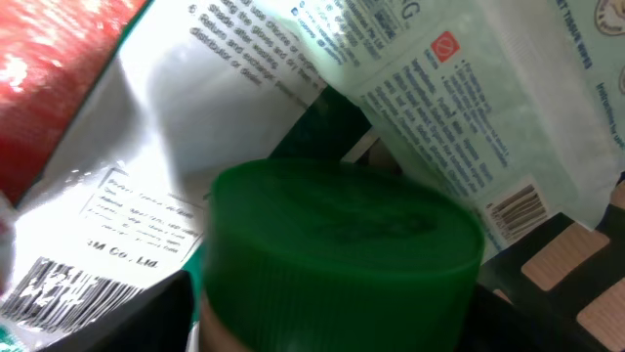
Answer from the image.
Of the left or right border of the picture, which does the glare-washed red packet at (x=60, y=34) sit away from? right
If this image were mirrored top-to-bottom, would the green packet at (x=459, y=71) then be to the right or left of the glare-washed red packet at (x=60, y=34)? right
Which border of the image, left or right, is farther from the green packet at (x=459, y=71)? left
